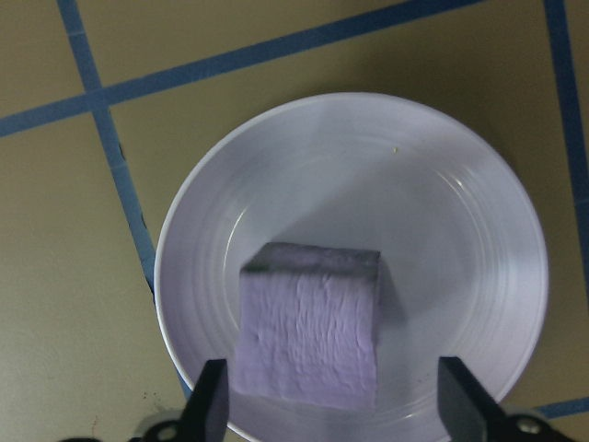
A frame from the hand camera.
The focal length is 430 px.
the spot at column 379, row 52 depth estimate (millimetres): 217
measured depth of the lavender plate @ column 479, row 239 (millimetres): 227
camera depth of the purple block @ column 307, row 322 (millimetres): 190
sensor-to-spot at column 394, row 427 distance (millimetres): 240
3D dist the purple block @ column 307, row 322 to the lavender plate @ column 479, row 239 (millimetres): 105
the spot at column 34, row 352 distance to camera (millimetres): 257
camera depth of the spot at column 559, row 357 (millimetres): 244
